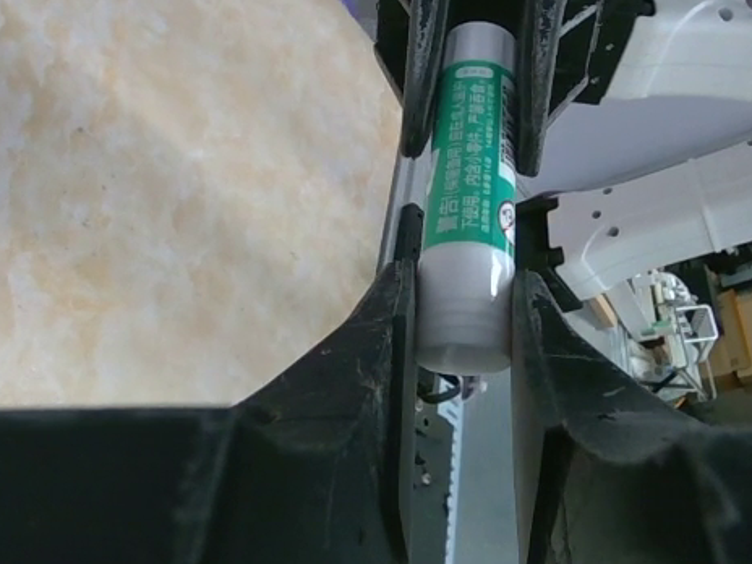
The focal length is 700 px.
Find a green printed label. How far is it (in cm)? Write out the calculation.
Location: (474, 156)
Edges: (435, 154), (511, 158)
Size in the image = sqrt((511 - 435)**2 + (158 - 154)**2) = 76 px
Actual size ~ 1.6 cm
Distance = focal length * actual size / size in the image = 700 * 1.6 / 76 = 14.7 cm
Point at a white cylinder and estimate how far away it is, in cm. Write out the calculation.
Location: (469, 214)
Edges: (428, 196), (514, 200)
Size in the image = sqrt((514 - 428)**2 + (200 - 196)**2) = 86 px
Actual size ~ 1.8 cm
Distance = focal length * actual size / size in the image = 700 * 1.8 / 86 = 14.7 cm
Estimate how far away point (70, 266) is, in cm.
33.7
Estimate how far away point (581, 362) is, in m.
0.093
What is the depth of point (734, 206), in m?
0.454
